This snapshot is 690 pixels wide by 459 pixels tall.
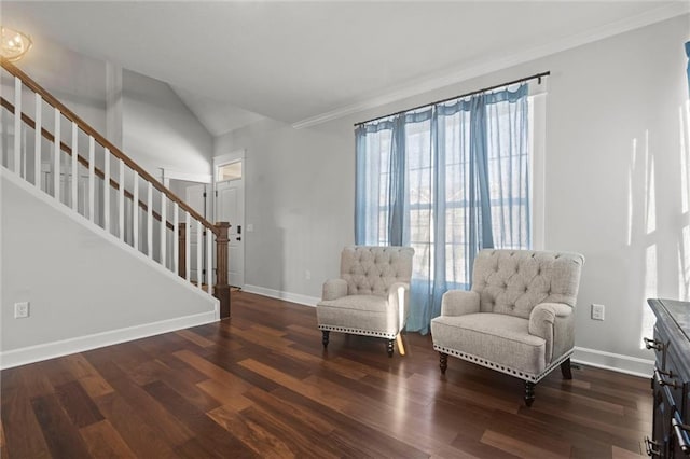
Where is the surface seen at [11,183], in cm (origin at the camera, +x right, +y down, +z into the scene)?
(-248, -34, 249)

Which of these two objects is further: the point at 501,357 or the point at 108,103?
the point at 108,103

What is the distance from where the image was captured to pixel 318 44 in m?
2.75

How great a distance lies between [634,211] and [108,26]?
4.08 m

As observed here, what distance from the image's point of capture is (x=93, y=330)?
2.89m

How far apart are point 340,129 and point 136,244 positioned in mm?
2600

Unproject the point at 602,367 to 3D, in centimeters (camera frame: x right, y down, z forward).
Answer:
(191, 103, 249)

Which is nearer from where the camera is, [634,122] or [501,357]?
[501,357]

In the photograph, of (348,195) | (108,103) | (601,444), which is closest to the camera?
(601,444)

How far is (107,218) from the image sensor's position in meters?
3.03

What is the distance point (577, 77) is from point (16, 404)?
14.4 ft

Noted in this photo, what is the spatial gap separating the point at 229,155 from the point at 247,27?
3619 millimetres

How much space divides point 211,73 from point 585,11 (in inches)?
122

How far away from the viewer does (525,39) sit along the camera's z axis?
8.72 feet

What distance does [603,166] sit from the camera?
253cm

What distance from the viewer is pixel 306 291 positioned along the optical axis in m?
4.64

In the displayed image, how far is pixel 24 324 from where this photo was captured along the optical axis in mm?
2562

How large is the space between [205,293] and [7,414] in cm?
187

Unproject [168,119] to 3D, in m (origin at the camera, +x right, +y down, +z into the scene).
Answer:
(-2.97, -1.86, 5.66)

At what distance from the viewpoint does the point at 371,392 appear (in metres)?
2.12

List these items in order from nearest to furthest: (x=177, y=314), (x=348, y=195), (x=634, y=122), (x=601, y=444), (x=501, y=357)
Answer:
1. (x=601, y=444)
2. (x=501, y=357)
3. (x=634, y=122)
4. (x=177, y=314)
5. (x=348, y=195)

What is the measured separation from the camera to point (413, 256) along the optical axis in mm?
3361
